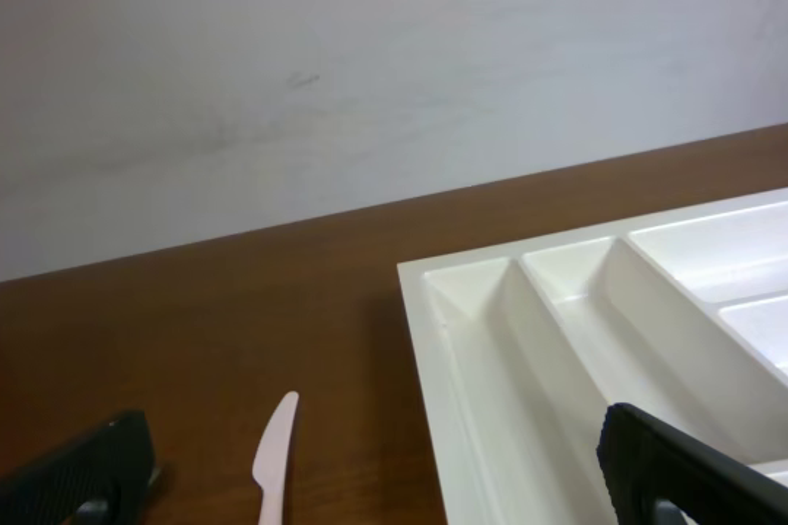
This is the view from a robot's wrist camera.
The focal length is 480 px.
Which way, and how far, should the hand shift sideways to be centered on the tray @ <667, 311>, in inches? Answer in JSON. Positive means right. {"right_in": 8}
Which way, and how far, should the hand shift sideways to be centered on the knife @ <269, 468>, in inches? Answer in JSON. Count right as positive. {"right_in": -3}
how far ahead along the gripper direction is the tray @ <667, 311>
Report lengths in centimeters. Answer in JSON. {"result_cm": 20}
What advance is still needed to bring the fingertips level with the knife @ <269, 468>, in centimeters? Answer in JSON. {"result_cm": 14}
